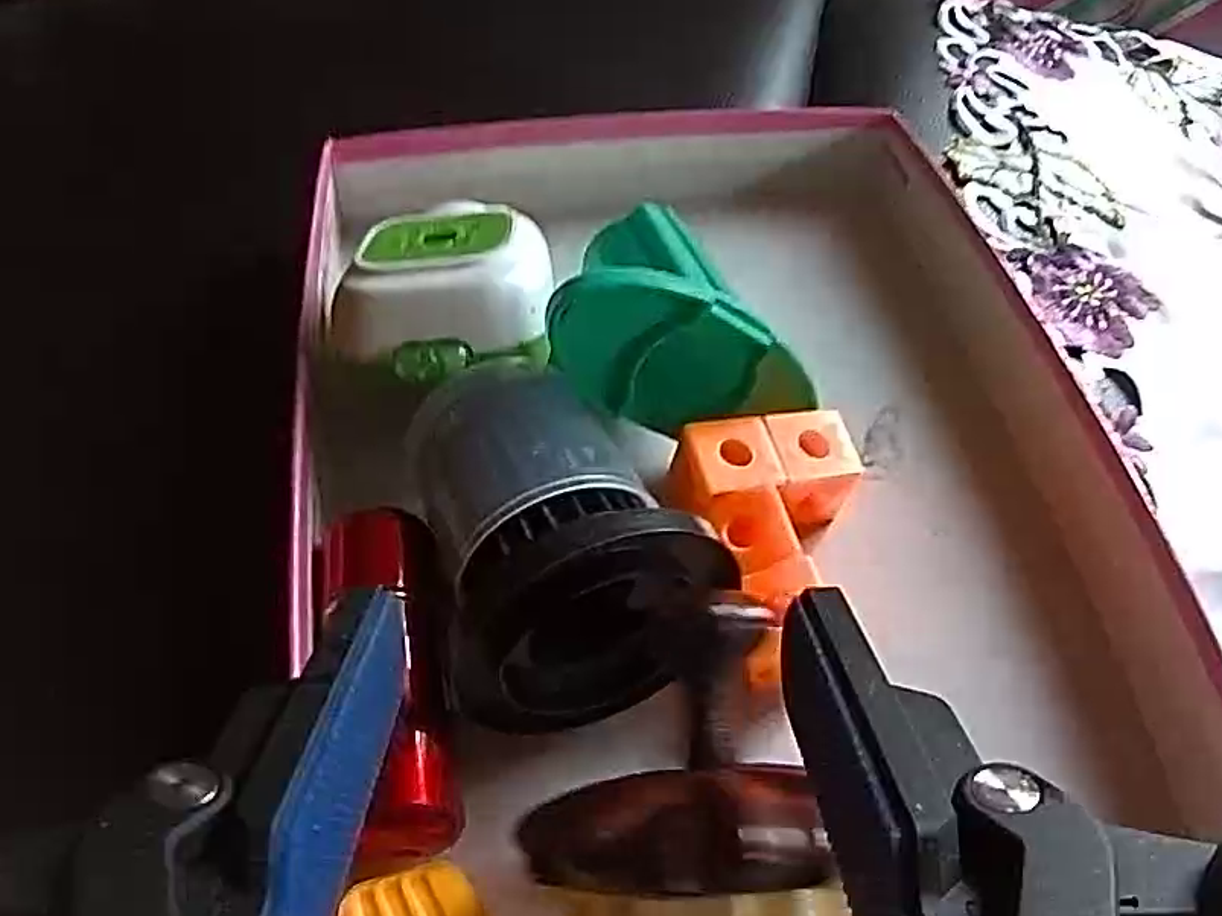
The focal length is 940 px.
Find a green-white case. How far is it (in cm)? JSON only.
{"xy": [440, 285], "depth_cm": 20.1}
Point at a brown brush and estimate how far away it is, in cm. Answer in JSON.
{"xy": [687, 833], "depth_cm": 12.5}
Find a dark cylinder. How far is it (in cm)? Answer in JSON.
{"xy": [542, 528], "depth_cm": 16.5}
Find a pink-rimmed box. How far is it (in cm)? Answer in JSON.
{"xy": [1003, 411], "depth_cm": 24.5}
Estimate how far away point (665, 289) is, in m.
0.20
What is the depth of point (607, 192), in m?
0.29
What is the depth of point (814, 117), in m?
0.29
